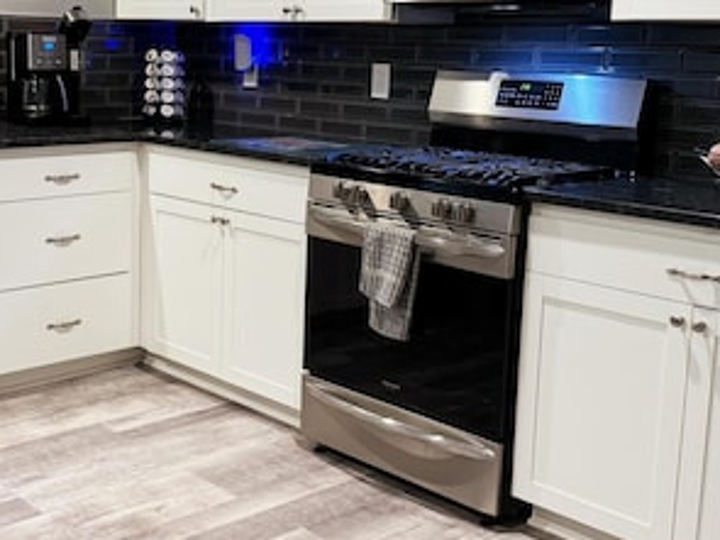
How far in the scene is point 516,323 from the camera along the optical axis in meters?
2.88

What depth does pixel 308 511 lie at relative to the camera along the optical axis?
304 centimetres

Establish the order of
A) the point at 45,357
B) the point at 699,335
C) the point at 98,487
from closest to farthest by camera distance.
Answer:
the point at 699,335 < the point at 98,487 < the point at 45,357

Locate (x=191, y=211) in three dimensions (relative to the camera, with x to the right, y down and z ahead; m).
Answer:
(-0.60, -0.21, 3.86)

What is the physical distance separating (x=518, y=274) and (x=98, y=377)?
1907 mm

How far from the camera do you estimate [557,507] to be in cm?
289

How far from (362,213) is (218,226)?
76cm

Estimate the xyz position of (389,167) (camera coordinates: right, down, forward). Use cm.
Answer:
(8, -29, 312)

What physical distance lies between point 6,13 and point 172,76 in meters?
0.70

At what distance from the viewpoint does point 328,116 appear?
162 inches

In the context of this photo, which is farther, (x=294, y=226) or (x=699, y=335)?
(x=294, y=226)

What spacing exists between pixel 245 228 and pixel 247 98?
94 centimetres

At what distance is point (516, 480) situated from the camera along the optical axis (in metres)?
2.95

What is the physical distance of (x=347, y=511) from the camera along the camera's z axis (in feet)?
10.0

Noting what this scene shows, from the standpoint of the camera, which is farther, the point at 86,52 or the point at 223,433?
the point at 86,52

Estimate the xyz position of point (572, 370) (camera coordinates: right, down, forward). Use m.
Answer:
(0.52, 0.24, 2.79)

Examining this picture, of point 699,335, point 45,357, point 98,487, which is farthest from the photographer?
point 45,357

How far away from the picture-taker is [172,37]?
4682 millimetres

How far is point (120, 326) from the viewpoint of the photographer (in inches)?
162

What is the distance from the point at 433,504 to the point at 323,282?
720 mm

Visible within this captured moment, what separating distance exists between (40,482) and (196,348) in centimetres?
93

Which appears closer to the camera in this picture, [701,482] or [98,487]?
[701,482]

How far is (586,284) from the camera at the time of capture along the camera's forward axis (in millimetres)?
2735
